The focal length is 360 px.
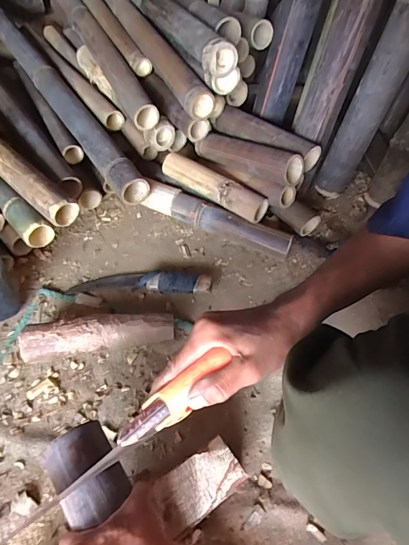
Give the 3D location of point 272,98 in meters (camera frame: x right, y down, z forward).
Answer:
(0.141, -0.360, 0.742)

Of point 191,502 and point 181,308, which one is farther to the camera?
point 181,308

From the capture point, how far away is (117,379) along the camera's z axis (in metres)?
0.620

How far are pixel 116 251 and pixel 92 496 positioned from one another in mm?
462

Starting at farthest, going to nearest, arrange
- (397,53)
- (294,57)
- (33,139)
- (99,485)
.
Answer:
(33,139), (294,57), (397,53), (99,485)

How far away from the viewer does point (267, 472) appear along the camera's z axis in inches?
20.96

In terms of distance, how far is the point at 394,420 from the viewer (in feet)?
0.588

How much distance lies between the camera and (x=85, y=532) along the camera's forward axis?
390 mm

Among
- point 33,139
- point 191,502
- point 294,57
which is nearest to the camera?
point 191,502

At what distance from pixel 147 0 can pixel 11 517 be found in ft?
3.191

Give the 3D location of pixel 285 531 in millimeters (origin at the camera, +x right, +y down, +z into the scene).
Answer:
(111, 355, 493)

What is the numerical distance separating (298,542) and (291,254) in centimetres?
47.4

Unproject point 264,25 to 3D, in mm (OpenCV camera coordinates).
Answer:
(113, -464, 671)

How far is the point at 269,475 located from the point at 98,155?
664 mm

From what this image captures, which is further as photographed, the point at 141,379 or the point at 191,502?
the point at 141,379

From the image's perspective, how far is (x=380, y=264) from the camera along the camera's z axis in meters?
0.367

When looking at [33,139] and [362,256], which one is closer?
[362,256]

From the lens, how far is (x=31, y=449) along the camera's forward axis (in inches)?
21.82

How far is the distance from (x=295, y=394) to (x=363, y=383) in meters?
0.040

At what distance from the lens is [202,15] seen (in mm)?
654

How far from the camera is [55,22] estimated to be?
4.201 ft

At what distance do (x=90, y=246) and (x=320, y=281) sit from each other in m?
0.550

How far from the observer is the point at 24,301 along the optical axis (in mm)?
719
